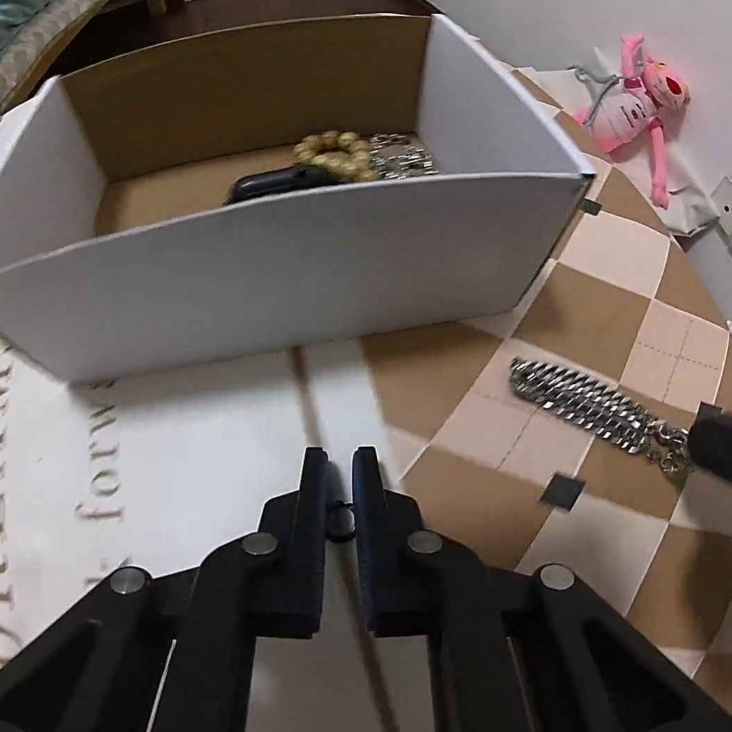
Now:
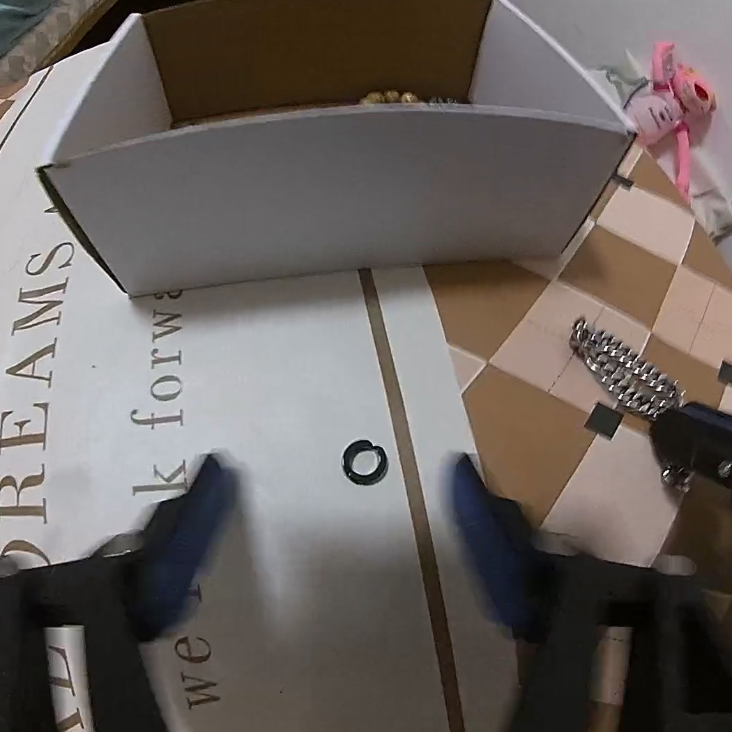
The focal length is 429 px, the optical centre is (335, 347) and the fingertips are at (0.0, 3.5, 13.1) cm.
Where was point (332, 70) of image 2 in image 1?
[270, 113]
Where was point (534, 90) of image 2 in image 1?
[482, 123]
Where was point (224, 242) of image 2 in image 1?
[147, 338]
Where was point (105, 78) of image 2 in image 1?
[17, 160]
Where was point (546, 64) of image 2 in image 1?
[495, 95]
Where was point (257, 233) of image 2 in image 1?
[178, 327]
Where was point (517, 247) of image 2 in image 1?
[464, 310]
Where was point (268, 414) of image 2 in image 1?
[202, 509]
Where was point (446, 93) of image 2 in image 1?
[391, 128]
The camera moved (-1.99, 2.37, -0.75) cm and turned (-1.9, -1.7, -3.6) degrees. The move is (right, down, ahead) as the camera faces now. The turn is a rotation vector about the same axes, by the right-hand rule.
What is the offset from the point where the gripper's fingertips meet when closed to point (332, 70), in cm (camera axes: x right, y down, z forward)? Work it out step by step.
In image 1: (270, 113)
Lens distortion: too large to triangulate
Depth by eye ≈ 18.8 cm
Right of the camera ≈ -0.2 cm
Down from the camera ≈ -14.3 cm
From the fingertips = (right, down, depth) - fingertips = (-0.2, -14.3, 18.8) - (0.0, 3.5, 13.1) = (-0.2, -17.8, 5.7) cm
Between the fingers? no
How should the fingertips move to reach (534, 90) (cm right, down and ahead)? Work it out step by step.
In image 1: (482, 123)
Lens distortion: too large to triangulate
Depth by eye ≈ 14.6 cm
Right of the camera ≈ 8.6 cm
Down from the camera ≈ -11.1 cm
From the fingertips = (right, down, depth) - fingertips = (8.6, -11.1, 14.6) - (0.0, 3.5, 13.1) = (8.6, -14.6, 1.5) cm
Between the fingers? no
